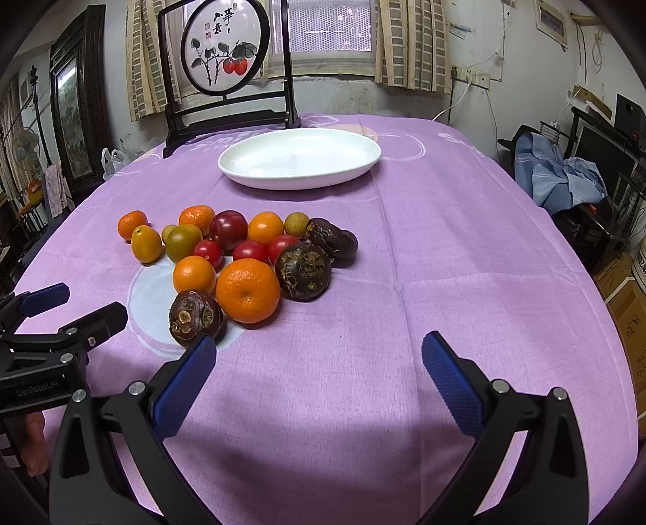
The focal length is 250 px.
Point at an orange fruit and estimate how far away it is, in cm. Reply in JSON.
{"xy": [247, 288], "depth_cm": 15.4}
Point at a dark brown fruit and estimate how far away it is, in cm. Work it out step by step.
Pixel: (303, 268)
Edge pixels: (284, 250), (323, 291)
Size in the image = √((323 - 284)² + (291 - 250)²) = 57 px
True size ≈ 4.2 cm
Distance = focal length · true size / size in the image = 250 · 4.2 / 57 = 18.4 cm
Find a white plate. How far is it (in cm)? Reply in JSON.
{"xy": [306, 157], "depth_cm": 39.2}
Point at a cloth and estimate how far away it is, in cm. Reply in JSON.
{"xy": [319, 418], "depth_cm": 12.3}
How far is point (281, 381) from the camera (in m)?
0.141
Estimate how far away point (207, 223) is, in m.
0.242
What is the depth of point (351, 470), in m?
0.099
